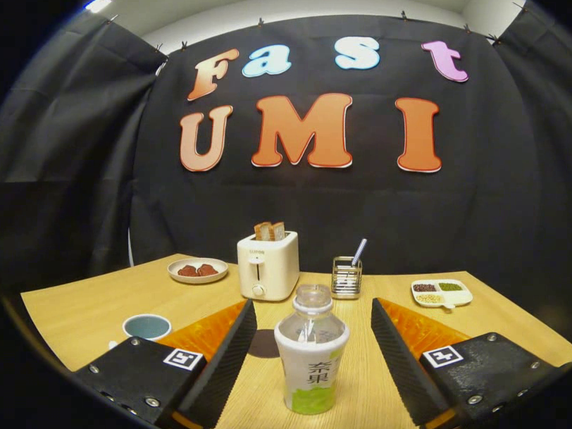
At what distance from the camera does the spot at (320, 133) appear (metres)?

0.703 metres

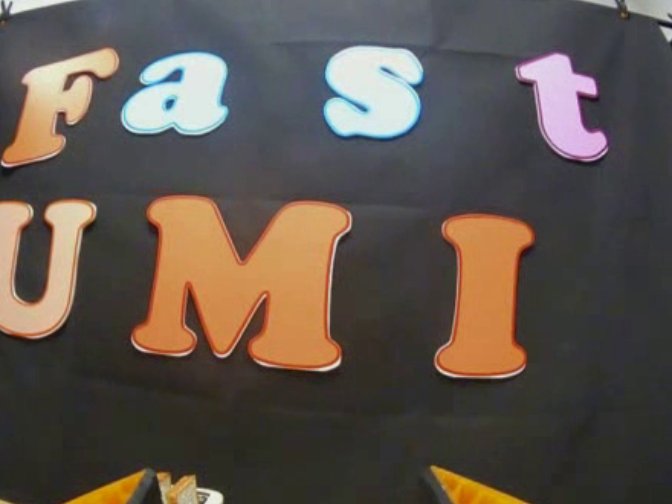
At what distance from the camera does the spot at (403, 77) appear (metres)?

0.929 metres

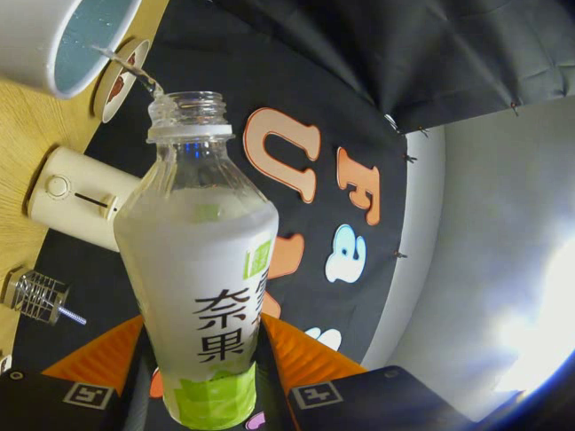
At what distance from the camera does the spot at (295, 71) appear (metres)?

0.976 metres

